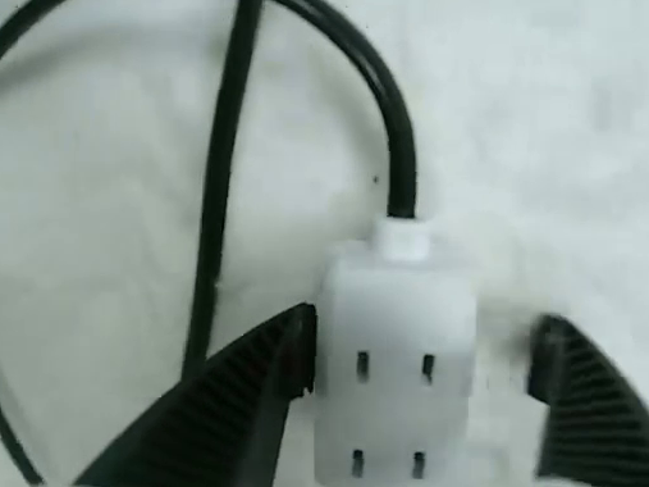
estimated 3D distance, point <118, 171> to the white outlet socket at <397, 356>:
0.075 m
point-to-point distance point <237, 244>–point <140, 485>:
0.061 m
point <140, 485> distance from lens:
0.081 m
Euclidean point <295, 441>–point <552, 240>:
0.081 m
measured depth of point <151, 318>:
0.146 m
excess range of point <295, 441> relative to point <552, 240>:
0.035 m
the white outlet socket at <397, 356> depth:
0.116 m
d(point <151, 318>, point <394, 345>):
0.065 m
